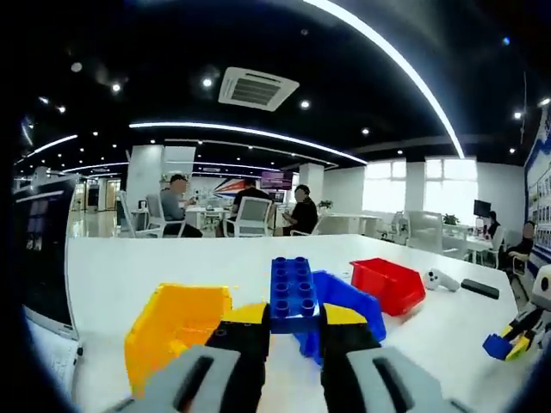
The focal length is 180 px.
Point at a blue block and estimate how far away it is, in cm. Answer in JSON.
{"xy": [294, 297], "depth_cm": 11.4}
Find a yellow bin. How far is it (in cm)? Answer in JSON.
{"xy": [181, 316], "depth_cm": 21.2}
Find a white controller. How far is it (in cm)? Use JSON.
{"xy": [435, 279], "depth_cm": 37.1}
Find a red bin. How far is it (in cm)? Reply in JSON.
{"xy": [394, 284], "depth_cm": 28.9}
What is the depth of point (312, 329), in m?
0.099
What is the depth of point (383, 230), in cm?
404.9
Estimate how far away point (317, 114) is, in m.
2.996
